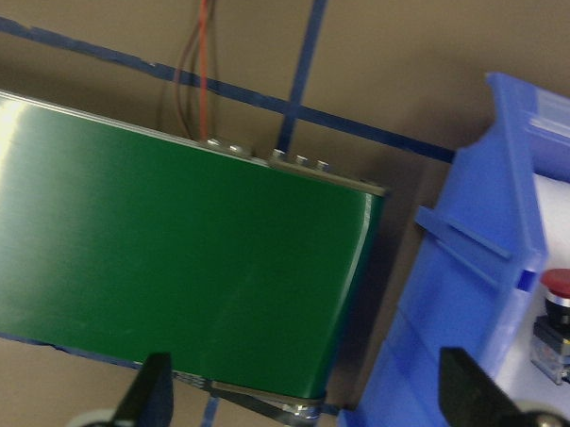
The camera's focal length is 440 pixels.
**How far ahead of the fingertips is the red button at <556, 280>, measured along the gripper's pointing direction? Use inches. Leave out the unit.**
6.1

